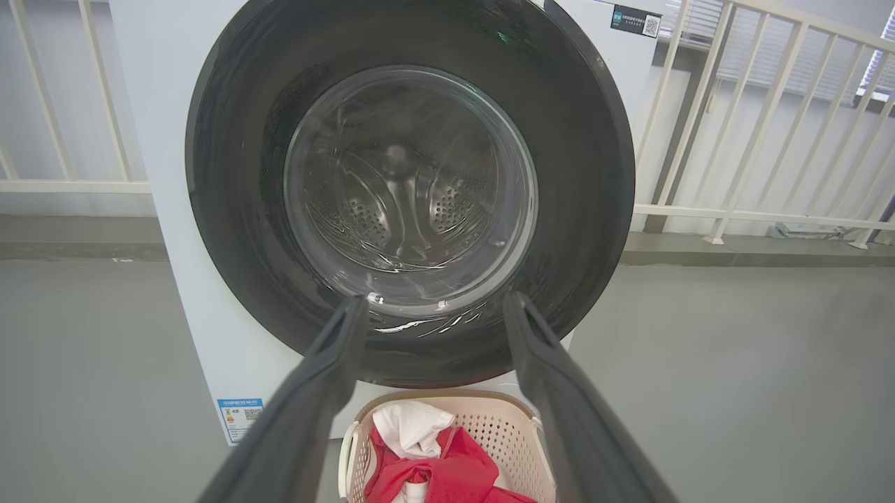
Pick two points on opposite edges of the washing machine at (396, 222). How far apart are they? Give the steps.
Real size ≈ 56.7 cm
Edge pixels: (160, 222), (628, 222)
Size in the image = 628 - 160 = 468 px
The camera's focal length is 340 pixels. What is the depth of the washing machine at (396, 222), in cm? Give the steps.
Depth = focal length × real size / size in the image = 340 × 56.7 / 468 = 41.2 cm
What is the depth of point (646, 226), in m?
1.881
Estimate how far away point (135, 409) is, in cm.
68.0
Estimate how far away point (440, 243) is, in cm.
52.3
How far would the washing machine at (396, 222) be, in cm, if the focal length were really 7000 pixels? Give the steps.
Depth = focal length × real size / size in the image = 7000 × 56.7 / 468 = 848.1 cm
